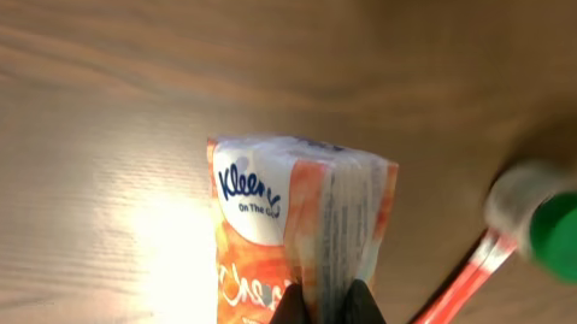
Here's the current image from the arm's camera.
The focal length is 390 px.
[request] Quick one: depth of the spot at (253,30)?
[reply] It's 291mm away.
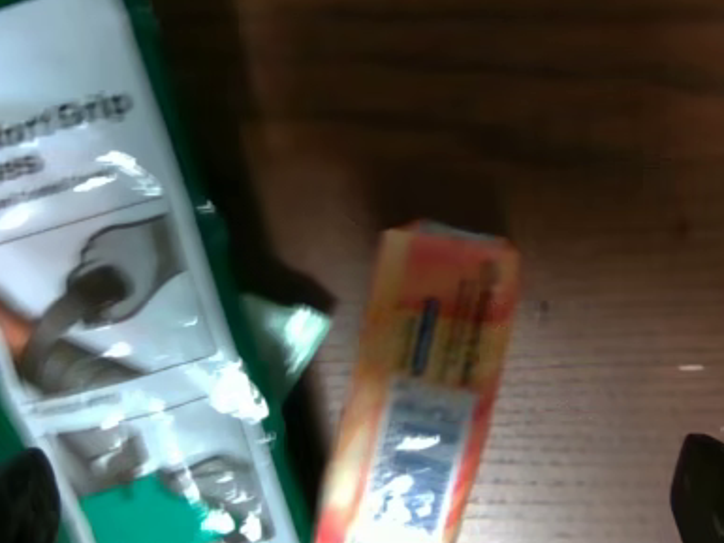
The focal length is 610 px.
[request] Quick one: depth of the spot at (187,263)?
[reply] It's 139mm away.
